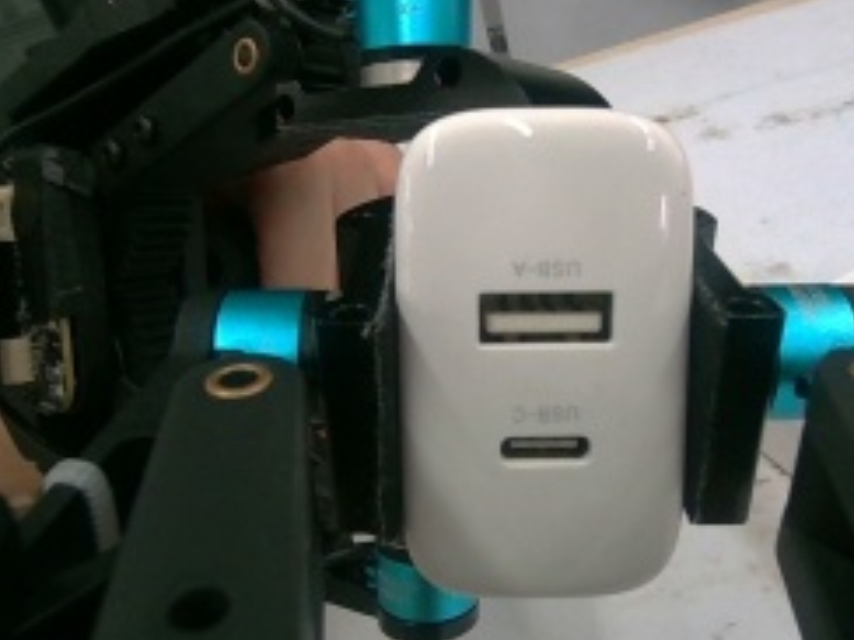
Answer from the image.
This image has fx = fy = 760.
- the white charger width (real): 33 mm.
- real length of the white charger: 57 mm.
